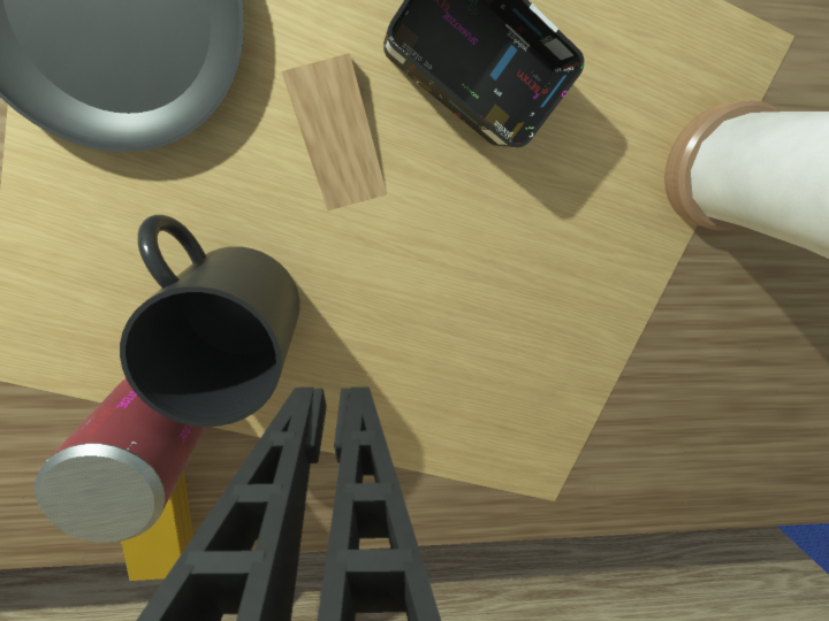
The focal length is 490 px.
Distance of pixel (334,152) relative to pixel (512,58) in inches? 5
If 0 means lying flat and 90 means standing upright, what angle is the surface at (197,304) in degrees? 0
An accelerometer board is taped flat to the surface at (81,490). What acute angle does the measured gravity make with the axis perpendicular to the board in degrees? 0
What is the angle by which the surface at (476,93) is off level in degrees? 0
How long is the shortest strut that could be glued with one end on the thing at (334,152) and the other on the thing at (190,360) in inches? 2
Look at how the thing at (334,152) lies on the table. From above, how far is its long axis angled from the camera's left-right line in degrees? 76
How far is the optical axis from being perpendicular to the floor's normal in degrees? 69
